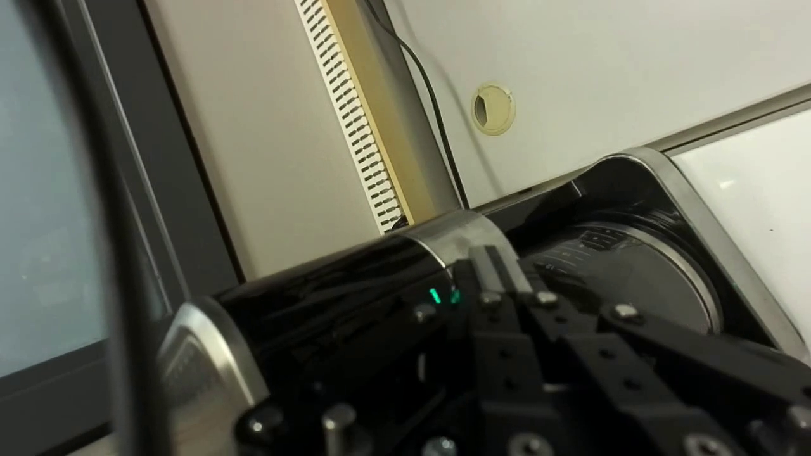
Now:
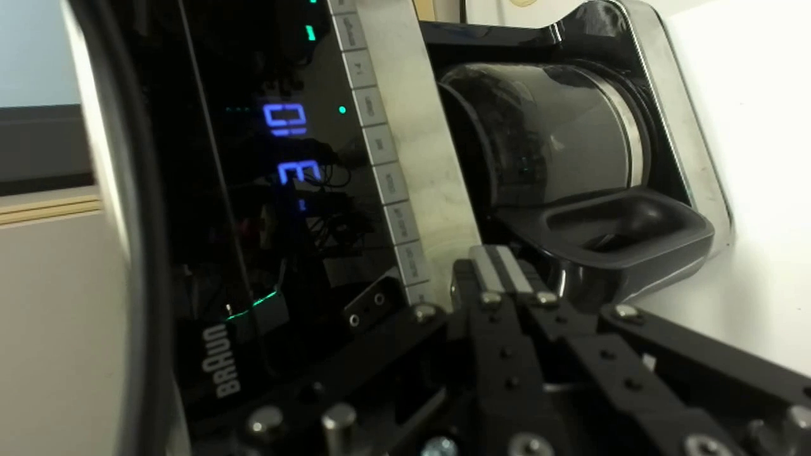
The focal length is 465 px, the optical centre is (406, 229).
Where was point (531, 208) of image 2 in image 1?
hidden
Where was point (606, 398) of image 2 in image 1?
on the gripper
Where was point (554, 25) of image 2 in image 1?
[571, 183]
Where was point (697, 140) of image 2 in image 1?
[748, 270]
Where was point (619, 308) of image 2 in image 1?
on the gripper
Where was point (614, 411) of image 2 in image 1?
on the gripper
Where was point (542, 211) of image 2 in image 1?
hidden
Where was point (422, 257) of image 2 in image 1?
out of view
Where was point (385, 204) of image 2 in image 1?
out of view
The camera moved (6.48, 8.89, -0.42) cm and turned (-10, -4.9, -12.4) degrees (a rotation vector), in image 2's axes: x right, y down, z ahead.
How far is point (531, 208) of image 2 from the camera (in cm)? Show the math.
Match in image 1: hidden, so can't triangulate
Estimated depth ~ 25.0 cm
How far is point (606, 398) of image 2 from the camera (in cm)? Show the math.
Match in image 1: it moves with the camera, so can't triangulate
Estimated depth ~ 8.9 cm
